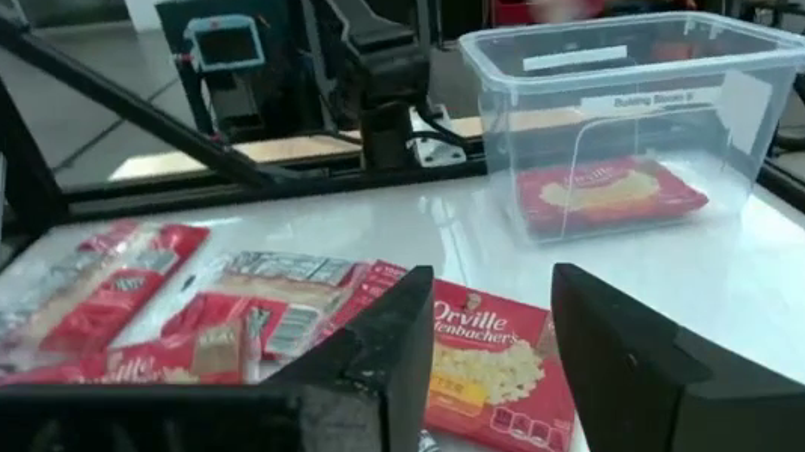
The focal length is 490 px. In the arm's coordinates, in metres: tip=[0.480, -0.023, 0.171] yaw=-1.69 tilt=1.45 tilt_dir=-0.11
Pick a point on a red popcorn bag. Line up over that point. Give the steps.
Red popcorn bag: pixel (71, 311)
Going straight down, the gripper lands: below the picture
Error right in the picture ~ -0.293 m
Error up in the picture ~ 0.183 m
Picture right, in the arm's axes = (cos(yaw), sin(yaw)) = (cos(-1.69), sin(-1.69)) = (-0.119, -0.993)
Picture up, in the arm's axes = (-sin(yaw), cos(yaw)) = (0.993, -0.119)
Move = error right * picture right + error up * picture up = -0.293 * (-0.119, -0.993) + 0.183 * (0.993, -0.119) = (0.217, 0.269) m
Target = tip + move = (0.480, -0.023) + (0.217, 0.269) = (0.697, 0.246) m
Length of the move = sqrt(0.217**2 + 0.269**2) = 0.346 m
Lined up to begin with (within 0.02 m)? 0.346 >= 0.02, so no
